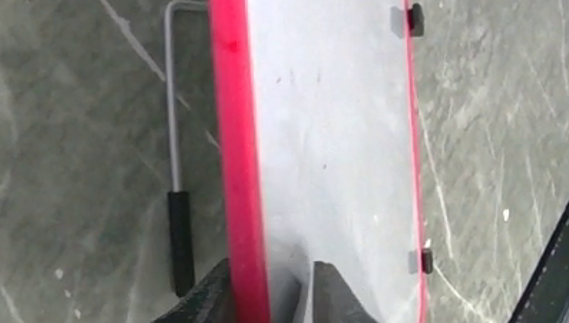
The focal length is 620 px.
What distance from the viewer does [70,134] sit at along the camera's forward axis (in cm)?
27.8

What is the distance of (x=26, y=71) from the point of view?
0.874 feet

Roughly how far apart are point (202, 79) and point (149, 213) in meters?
0.074

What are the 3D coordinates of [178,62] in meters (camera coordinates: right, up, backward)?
(-0.052, 0.049, -0.313)

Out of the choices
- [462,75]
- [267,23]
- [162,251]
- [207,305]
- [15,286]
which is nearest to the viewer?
[207,305]

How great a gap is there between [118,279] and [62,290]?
0.087 feet

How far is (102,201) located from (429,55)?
0.854ft

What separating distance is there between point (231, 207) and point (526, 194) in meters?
0.465

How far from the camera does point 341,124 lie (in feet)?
0.640

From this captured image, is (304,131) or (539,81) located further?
(539,81)

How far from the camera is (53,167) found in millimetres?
273

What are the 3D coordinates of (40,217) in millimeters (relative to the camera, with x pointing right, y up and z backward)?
(-105, -24, -269)

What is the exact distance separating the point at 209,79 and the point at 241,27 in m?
0.206

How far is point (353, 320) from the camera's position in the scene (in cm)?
10.3

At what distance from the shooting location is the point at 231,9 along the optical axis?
0.394 ft

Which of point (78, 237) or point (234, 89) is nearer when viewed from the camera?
point (234, 89)

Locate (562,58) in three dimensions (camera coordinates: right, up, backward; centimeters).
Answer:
(25.8, 9.5, -57.0)

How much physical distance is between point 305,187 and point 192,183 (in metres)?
0.171

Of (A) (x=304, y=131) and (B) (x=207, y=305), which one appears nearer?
(B) (x=207, y=305)

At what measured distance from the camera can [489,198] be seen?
1.618 ft

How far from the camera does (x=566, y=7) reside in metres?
0.574

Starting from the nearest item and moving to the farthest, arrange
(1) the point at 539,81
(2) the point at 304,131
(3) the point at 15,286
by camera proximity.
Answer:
(2) the point at 304,131 → (3) the point at 15,286 → (1) the point at 539,81

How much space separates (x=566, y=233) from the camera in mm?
576
